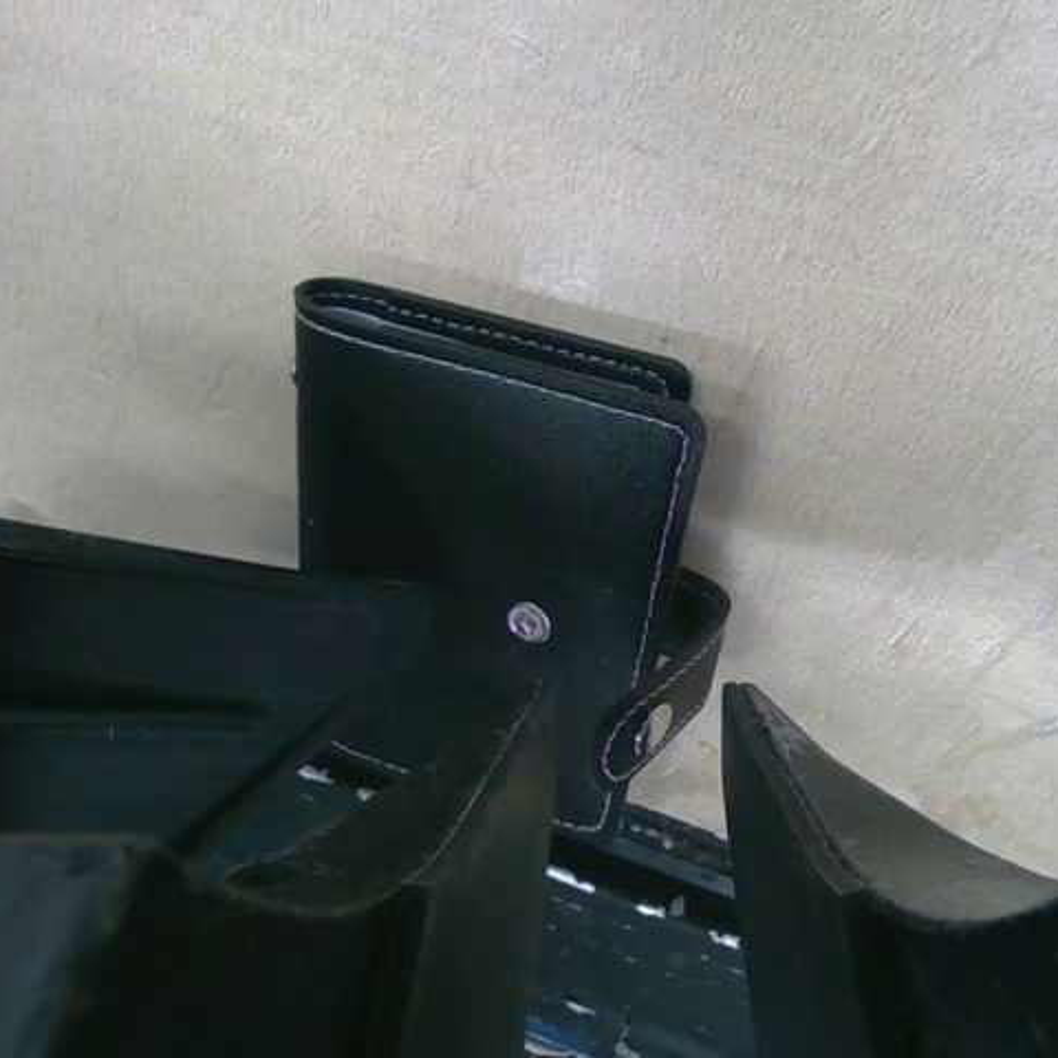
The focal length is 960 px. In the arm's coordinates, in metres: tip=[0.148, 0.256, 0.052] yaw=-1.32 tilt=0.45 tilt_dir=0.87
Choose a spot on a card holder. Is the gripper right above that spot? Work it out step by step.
Card holder: at (503, 439)
Spot straight below the gripper: (696, 588)
Error right in the image ≈ -0.031 m
Error up in the image ≈ 0.033 m
Image right, in the arm's axes = (cos(yaw), sin(yaw)) = (cos(-1.32), sin(-1.32)) = (0.248, -0.969)
Image up, in the arm's axes = (-sin(yaw), cos(yaw)) = (0.969, 0.248)
Move = error right * image right + error up * image up = -0.031 * (0.248, -0.969) + 0.033 * (0.969, 0.248) = (0.024, 0.038) m
Goal = tip + move = (0.148, 0.256) + (0.024, 0.038) = (0.172, 0.294) m
Length of the move = sqrt(0.024^2 + 0.038^2) = 0.045 m
Lined up (within 0.02 m)? 0.045 >= 0.02, so no
